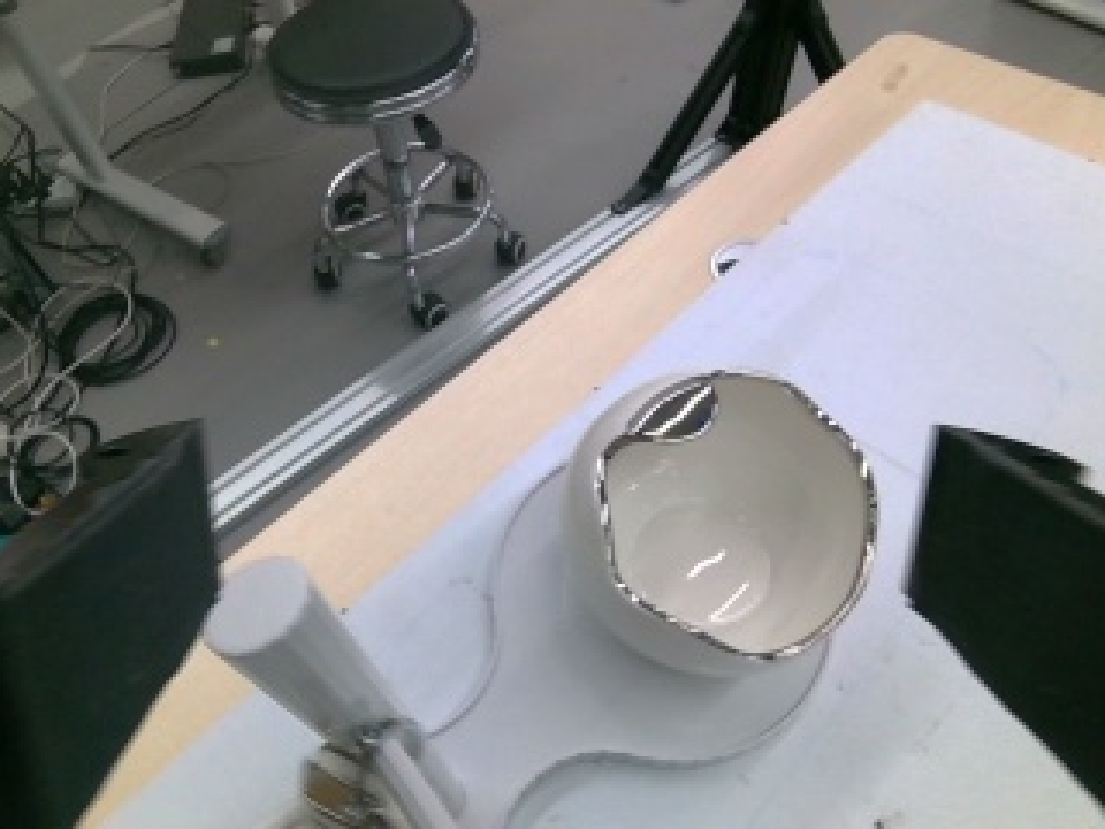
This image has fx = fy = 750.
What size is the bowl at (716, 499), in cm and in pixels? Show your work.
Physical size ≈ 13.3 cm
Edges: (568, 525), (875, 525)
Size in the image = 875 - 568 = 307 px
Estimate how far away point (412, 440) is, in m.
0.47
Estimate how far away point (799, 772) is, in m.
0.33
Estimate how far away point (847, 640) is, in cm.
36.5
